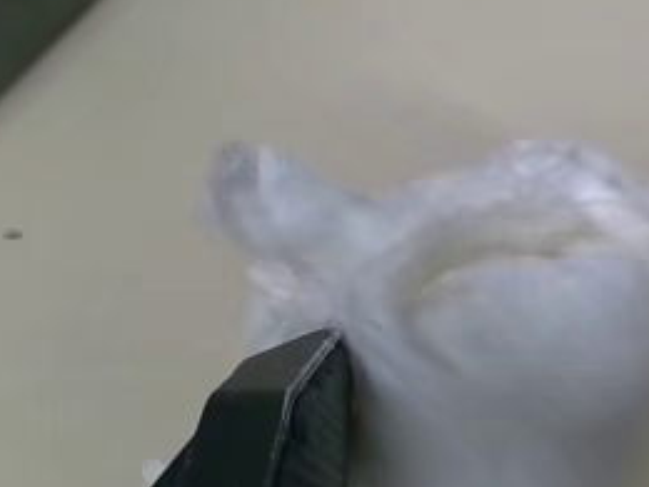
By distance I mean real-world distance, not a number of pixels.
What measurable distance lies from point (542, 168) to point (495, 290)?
0.018 m

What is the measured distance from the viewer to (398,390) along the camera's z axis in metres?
0.093

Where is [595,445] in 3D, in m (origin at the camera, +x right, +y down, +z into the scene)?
(0.028, 0.021, 0.098)

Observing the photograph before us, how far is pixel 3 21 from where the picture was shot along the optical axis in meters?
0.179

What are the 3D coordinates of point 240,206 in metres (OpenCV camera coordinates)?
(-0.009, -0.004, 0.117)

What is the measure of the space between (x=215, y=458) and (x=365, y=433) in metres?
0.026

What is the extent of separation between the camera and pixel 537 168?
0.342 ft

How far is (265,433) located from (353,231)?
0.034 meters

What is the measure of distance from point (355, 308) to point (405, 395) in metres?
0.010

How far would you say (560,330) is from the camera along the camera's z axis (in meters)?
0.094

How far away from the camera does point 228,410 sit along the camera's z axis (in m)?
0.076

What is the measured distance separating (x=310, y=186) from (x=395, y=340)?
2.5cm

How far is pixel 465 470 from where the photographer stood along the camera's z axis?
93 mm

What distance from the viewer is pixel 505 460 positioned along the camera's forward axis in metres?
0.093

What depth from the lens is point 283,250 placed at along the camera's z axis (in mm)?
108

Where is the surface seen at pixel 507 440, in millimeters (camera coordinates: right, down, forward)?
(18, 19, 92)

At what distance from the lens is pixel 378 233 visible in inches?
3.98
